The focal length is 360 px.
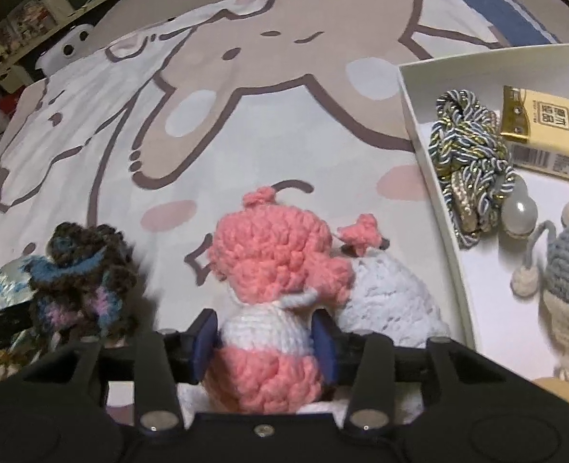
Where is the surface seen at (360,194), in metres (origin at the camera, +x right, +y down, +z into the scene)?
(0.046, -0.023, 0.215)

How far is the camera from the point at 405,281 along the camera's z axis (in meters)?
0.143

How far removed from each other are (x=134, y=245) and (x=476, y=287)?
22.2 centimetres

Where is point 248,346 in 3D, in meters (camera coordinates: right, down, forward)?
(-0.012, 0.039, 0.117)

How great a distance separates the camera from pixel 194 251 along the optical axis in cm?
22.6

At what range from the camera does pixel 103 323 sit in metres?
0.176

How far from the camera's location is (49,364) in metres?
0.069

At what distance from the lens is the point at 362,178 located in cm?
22.0

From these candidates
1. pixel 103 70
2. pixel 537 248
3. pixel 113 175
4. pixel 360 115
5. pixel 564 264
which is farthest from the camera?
pixel 103 70

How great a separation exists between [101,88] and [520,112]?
0.481m

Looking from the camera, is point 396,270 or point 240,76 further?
point 240,76

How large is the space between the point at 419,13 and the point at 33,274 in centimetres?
38.8

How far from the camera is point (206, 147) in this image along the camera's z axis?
276 millimetres

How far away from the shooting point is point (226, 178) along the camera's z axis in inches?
9.93

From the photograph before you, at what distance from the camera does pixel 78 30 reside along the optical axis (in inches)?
33.21

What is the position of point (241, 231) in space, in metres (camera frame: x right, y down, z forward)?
(-0.017, 0.000, 0.146)

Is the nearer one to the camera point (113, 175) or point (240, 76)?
point (113, 175)

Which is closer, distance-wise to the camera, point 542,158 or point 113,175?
point 542,158

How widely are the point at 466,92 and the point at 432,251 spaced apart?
96mm

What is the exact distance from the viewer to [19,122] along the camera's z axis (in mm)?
464

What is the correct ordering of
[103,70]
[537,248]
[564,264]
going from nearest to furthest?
1. [564,264]
2. [537,248]
3. [103,70]

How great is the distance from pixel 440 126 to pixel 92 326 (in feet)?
0.744

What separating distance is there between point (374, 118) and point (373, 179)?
0.182 feet
